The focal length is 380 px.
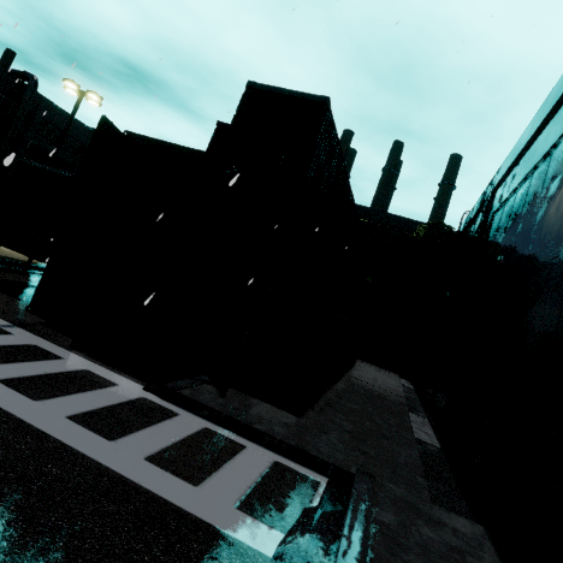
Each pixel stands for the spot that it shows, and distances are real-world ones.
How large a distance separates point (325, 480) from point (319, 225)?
285 inches

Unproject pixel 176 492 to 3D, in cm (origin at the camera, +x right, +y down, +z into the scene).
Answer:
(-126, 256, 508)

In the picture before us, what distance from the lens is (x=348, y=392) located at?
13887 millimetres

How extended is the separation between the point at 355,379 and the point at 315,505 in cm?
1209

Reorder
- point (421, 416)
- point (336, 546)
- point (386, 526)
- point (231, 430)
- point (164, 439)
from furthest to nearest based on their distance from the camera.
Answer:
point (421, 416) → point (231, 430) → point (164, 439) → point (386, 526) → point (336, 546)

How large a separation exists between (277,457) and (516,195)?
462 inches

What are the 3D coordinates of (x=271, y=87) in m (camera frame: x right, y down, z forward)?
(-0.26, -5.56, 10.58)

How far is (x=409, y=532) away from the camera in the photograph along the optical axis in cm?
544

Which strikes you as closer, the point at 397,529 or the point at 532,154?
the point at 397,529

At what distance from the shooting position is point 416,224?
2754 centimetres

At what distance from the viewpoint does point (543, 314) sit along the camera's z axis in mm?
7046

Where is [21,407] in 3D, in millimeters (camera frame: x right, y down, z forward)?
(-3624, 1729, 5867)

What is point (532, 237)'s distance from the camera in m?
9.09

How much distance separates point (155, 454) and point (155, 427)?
0.87m

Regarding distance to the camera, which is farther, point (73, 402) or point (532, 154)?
point (532, 154)

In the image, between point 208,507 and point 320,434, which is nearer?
point 208,507

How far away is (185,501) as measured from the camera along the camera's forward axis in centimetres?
498

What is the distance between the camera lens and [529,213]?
9.92m

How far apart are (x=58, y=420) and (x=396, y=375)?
22479 millimetres

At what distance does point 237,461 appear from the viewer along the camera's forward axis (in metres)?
6.45

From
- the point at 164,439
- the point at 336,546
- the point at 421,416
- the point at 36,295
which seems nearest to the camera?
the point at 336,546

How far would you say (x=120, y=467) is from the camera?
205 inches

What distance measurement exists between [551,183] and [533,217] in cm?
94
